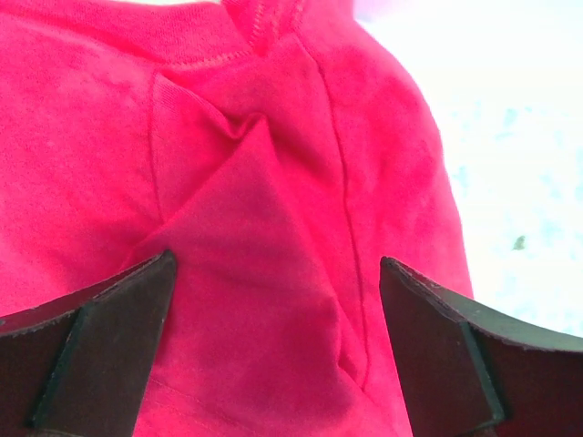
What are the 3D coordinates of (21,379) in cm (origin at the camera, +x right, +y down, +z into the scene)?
(-5.0, 2.9, 6.5)

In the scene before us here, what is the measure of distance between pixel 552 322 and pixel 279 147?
0.752ft

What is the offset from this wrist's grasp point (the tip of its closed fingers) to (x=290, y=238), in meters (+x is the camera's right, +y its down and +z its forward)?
(0.006, -0.010, 0.002)

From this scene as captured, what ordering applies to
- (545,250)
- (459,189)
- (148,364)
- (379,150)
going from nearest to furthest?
1. (148,364)
2. (379,150)
3. (459,189)
4. (545,250)

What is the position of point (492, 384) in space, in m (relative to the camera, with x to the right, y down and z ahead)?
(0.038, 0.031, 0.066)

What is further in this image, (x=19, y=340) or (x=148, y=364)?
(x=148, y=364)

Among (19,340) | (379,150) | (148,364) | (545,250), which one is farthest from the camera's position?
(545,250)

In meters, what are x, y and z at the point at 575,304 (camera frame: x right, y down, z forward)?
(0.201, 0.059, 0.248)

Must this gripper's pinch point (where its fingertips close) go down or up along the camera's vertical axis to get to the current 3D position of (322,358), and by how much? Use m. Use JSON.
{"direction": "down", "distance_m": 0.045}

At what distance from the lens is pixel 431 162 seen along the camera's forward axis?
0.17 meters

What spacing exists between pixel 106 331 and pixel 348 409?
119mm

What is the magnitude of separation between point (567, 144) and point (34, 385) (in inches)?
11.62

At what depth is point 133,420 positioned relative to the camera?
4.42 inches

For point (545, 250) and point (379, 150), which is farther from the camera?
point (545, 250)

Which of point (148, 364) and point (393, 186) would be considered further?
point (393, 186)

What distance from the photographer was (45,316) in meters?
0.08

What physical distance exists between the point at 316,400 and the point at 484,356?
111mm

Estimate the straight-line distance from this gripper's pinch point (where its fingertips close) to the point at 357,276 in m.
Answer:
0.04

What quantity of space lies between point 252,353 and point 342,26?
14.6 cm

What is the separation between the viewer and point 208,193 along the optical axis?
142mm

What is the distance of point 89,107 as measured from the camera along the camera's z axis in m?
0.13

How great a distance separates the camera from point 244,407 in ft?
0.51

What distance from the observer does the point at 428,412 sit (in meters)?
0.10

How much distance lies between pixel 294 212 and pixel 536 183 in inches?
6.77

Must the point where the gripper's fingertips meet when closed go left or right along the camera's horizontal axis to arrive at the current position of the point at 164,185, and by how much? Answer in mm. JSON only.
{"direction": "left", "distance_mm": 45}

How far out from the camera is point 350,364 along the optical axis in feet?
0.56

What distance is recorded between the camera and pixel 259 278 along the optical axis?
0.15 metres
